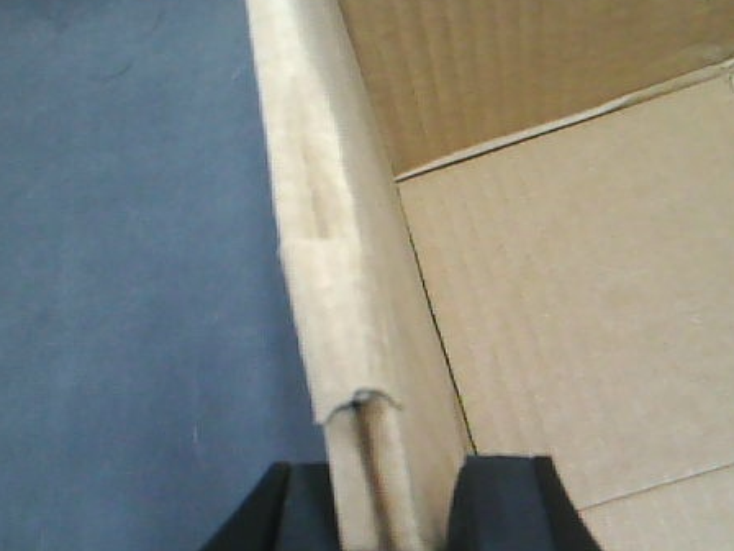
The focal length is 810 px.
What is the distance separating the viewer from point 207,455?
50.8cm

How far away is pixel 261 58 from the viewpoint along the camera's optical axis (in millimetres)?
122

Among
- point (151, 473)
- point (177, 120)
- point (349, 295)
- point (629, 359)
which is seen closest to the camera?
point (349, 295)

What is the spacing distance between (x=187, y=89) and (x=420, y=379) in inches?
24.56

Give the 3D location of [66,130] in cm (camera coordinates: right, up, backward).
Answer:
(-25.7, 12.4, -70.7)

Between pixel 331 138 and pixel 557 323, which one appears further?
pixel 557 323

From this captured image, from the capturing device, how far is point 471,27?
10.92 inches

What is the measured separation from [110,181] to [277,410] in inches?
11.18

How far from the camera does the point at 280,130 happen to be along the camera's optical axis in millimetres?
115

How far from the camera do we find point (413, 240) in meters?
0.33

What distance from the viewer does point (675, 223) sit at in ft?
1.01

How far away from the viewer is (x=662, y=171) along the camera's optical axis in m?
0.32

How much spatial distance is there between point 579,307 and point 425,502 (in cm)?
21.7

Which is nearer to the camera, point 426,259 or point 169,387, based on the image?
point 426,259

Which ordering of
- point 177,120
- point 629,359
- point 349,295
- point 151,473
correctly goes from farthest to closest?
point 177,120, point 151,473, point 629,359, point 349,295

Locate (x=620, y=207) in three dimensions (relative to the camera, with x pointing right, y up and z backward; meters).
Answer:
(0.099, 0.027, -0.313)

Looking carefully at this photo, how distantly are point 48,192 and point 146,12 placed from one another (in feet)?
0.70

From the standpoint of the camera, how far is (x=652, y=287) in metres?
0.30

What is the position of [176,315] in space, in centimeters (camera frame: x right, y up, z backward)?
(-13.4, -2.8, -57.2)

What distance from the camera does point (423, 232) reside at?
325mm

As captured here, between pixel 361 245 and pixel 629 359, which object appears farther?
pixel 629 359

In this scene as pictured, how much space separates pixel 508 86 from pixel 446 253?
0.225 feet

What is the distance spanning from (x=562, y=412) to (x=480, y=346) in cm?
3.8
